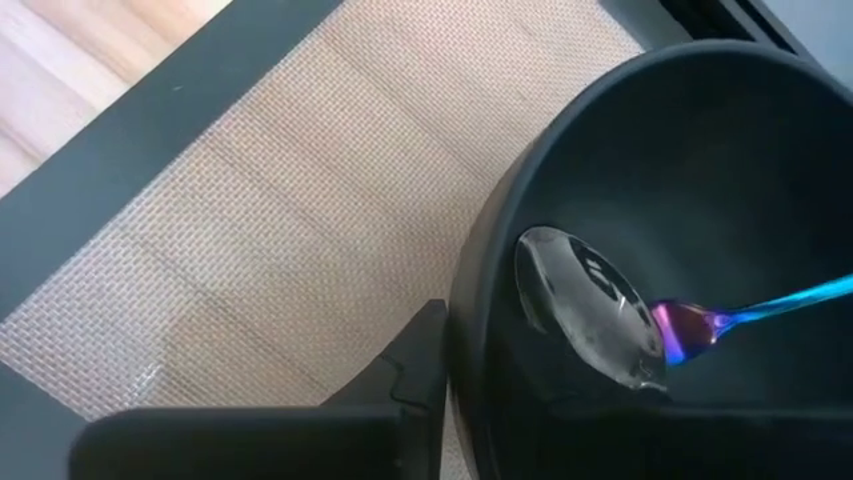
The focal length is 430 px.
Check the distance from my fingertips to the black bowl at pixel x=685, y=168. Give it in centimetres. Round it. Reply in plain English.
The black bowl at pixel x=685, y=168 lies roughly 9 cm from the fingertips.

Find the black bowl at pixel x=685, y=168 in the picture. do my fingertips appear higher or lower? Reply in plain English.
In the picture, the fingertips appear lower than the black bowl at pixel x=685, y=168.

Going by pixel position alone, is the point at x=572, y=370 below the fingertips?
Yes.

